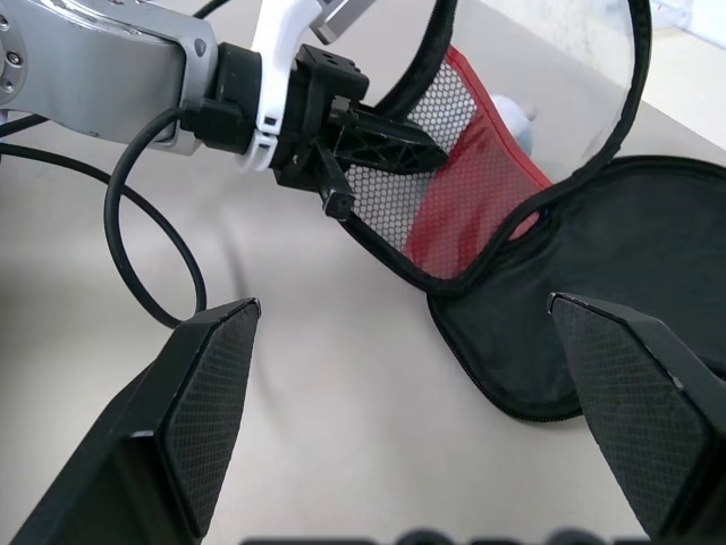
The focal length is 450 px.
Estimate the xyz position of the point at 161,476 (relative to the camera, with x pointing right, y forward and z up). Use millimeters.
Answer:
(-27, 61, -28)

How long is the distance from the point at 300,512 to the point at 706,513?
6.89 inches

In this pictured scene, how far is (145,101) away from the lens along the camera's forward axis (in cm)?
18.0

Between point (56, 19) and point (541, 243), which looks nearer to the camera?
point (56, 19)

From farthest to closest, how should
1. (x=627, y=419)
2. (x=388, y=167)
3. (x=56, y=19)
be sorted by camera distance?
(x=388, y=167) > (x=56, y=19) > (x=627, y=419)

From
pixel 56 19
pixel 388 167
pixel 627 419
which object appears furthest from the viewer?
pixel 388 167

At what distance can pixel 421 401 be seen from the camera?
9.18 inches

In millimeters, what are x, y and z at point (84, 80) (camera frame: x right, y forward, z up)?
(-102, 166, 72)

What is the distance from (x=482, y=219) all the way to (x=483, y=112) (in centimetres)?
6.1

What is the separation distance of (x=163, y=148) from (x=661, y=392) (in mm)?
198

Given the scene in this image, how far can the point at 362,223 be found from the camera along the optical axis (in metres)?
0.241

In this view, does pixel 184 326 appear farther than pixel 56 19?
No

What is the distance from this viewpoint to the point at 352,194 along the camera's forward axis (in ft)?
0.637

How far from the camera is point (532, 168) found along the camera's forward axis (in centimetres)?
26.6

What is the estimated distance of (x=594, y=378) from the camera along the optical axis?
8.5 cm

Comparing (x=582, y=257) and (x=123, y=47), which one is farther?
(x=582, y=257)

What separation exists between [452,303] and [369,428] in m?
0.090

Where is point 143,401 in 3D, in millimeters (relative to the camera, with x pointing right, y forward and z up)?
(-30, 63, -18)

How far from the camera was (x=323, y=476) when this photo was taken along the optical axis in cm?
21.1

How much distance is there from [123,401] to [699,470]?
0.081m

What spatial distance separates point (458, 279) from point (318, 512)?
0.474 feet

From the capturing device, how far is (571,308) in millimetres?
98

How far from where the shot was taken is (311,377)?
24.0 centimetres
